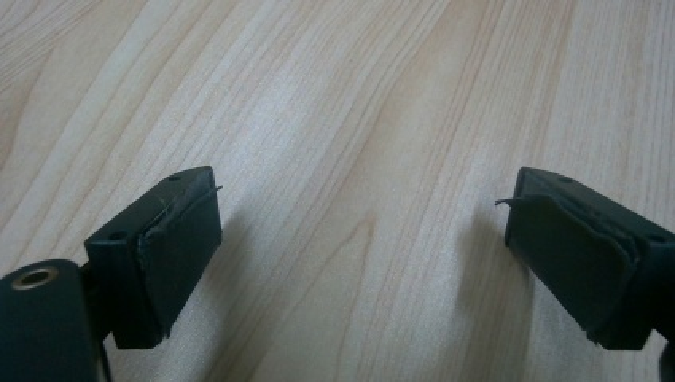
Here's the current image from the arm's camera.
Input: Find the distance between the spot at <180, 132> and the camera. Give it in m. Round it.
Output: About 0.12 meters
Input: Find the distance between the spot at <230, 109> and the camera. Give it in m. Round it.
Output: About 0.12 meters
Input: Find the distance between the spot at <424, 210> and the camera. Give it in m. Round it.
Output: About 0.10 meters
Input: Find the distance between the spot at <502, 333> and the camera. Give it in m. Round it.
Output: About 0.09 meters
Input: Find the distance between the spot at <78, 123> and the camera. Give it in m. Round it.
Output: About 0.12 meters
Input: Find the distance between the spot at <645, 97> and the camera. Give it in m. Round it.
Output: About 0.12 meters
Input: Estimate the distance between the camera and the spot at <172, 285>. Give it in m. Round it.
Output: About 0.07 meters
